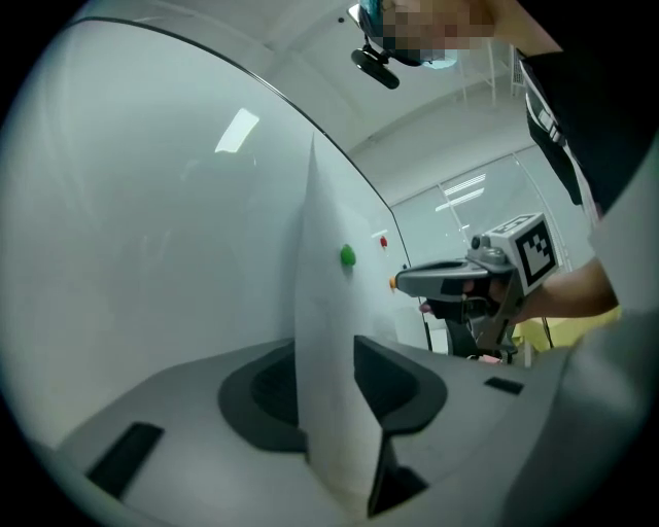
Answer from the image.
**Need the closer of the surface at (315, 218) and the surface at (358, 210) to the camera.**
The surface at (315, 218).

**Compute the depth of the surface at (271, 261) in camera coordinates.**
About 0.119 meters.

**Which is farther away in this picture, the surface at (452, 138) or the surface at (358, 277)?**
The surface at (452, 138).

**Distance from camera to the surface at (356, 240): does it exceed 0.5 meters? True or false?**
False.

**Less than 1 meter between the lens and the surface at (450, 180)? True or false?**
False.

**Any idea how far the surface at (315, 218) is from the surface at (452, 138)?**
About 2.768 meters.

